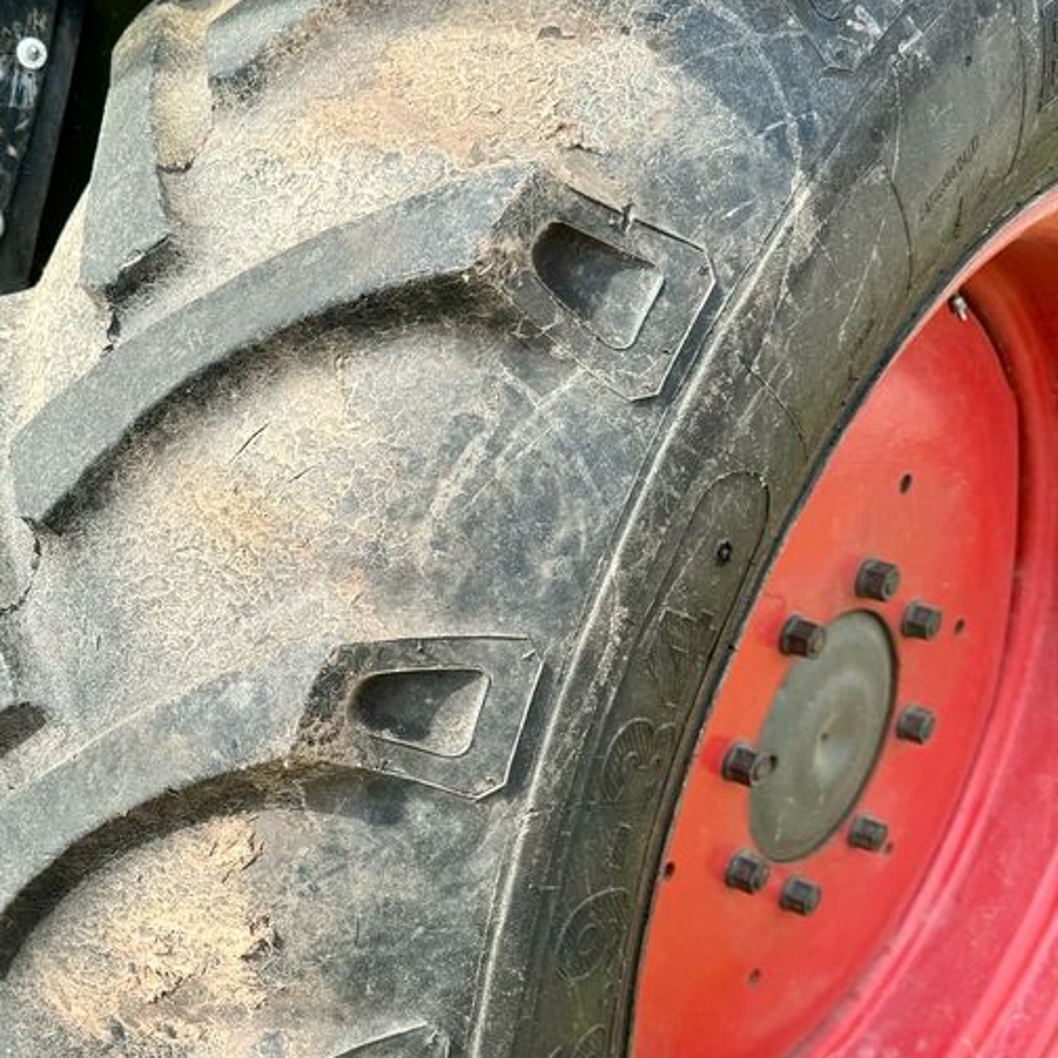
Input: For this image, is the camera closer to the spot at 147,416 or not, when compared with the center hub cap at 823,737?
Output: Yep
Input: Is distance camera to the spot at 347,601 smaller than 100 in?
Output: Yep
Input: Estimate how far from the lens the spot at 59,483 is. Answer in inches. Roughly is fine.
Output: 84 in, roughly.
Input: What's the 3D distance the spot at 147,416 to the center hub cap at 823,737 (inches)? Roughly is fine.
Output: Just about 32 in.
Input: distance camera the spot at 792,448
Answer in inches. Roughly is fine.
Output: About 86 in.
